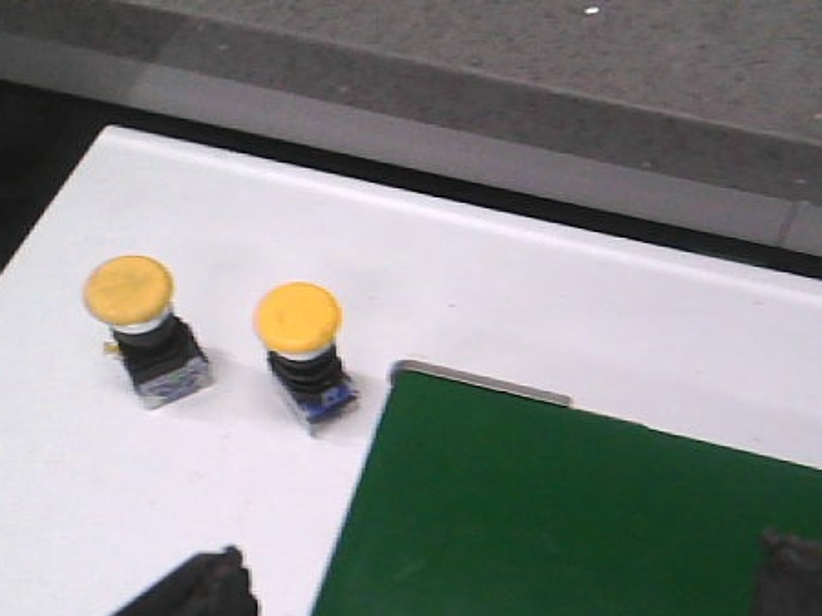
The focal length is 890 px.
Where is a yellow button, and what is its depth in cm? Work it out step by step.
Pixel: (128, 287)
Edges: (128, 256), (128, 324)
Span in pixels = 324 - 256 = 68 px
Actual span ≈ 3.1 cm
Distance from the camera = focal length × actual span / span in pixels = 890 × 3.1 / 68 = 40.6 cm
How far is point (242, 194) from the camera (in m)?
0.540
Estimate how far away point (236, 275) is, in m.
0.505
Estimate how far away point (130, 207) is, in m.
0.525
